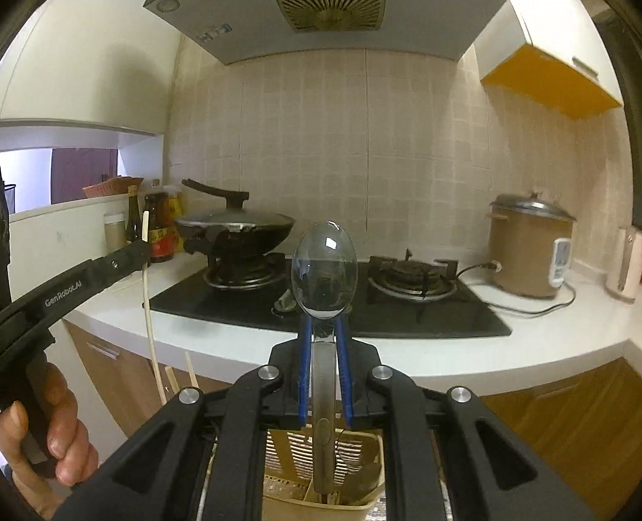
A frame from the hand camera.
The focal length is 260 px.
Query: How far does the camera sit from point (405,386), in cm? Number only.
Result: 7.0
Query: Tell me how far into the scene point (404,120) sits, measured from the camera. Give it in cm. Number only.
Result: 71.9
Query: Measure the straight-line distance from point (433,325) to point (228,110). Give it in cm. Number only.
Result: 93.8
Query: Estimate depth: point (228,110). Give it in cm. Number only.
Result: 78.6
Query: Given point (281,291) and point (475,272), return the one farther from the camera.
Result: point (475,272)
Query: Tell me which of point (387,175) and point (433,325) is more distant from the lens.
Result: point (387,175)
